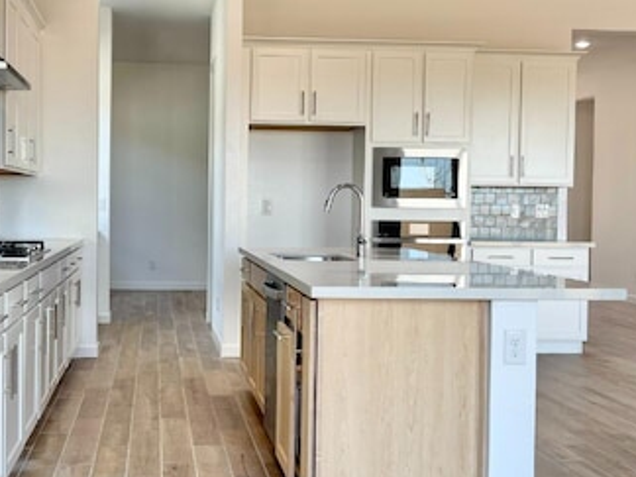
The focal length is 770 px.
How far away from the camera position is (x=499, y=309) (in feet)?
8.95

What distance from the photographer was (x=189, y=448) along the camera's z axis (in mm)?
3641

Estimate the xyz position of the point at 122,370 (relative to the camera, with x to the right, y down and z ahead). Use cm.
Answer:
(-133, 89, 520)

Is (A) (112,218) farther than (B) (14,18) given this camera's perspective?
Yes

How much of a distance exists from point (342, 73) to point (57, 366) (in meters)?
3.00

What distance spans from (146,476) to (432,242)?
3290mm

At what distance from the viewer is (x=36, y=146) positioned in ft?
16.4

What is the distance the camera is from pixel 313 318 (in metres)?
2.69

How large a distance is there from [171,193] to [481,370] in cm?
735

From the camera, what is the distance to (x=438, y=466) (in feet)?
9.11

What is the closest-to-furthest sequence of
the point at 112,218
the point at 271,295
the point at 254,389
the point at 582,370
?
the point at 271,295
the point at 254,389
the point at 582,370
the point at 112,218

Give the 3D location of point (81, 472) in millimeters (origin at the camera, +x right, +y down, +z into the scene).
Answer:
(-1010, 994, 3253)

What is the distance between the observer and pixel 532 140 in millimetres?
6341

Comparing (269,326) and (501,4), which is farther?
(501,4)

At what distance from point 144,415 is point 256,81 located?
2.67 metres

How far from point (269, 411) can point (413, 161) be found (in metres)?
2.97

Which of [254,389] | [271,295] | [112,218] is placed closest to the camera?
[271,295]

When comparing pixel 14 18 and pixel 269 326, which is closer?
pixel 269 326

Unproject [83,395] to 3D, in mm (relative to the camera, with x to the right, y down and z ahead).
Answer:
(-1386, 925, 4489)

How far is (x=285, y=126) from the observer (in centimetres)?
597

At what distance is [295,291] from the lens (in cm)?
298

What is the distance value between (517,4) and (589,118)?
14.1ft

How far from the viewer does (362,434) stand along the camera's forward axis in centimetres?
271
